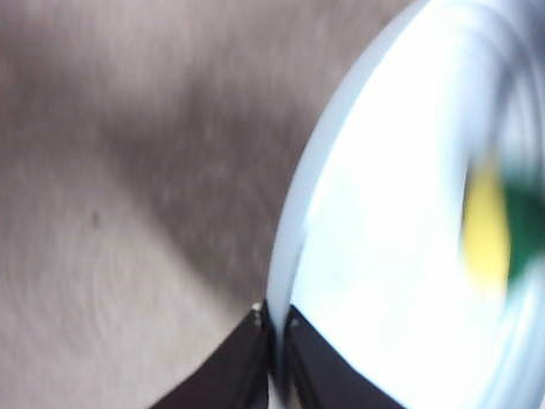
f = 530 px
Point (x=450, y=288) is at a depth of 192 mm.
Out of point (x=140, y=164) and point (x=360, y=296), the one further from the camera is point (x=140, y=164).
Point (x=188, y=157) is at a depth of 257 mm.
As for point (x=428, y=12) and point (x=33, y=71), the farther away is point (x=33, y=71).
Looking through the camera, point (x=342, y=338) is about 157 mm away.
